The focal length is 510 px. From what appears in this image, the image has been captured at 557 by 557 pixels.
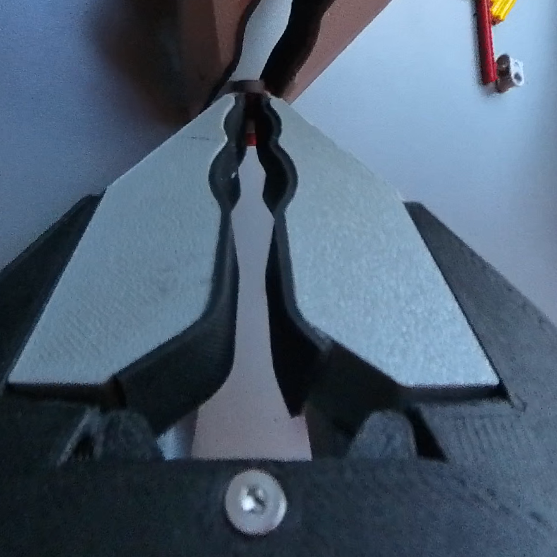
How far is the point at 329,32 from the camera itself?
0.424 feet

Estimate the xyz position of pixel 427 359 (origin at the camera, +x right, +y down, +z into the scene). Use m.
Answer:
(0.020, 0.009, 0.074)

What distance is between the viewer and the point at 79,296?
0.254 ft

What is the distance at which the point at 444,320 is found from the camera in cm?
7.8

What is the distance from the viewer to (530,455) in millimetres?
66

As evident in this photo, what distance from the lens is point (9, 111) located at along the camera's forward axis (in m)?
0.127

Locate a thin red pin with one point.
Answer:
[251,139]

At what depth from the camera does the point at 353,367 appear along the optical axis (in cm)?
7.3

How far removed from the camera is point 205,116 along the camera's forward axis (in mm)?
115

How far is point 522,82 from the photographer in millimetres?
207

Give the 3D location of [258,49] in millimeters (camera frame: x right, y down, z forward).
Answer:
(-7, -78, 160)
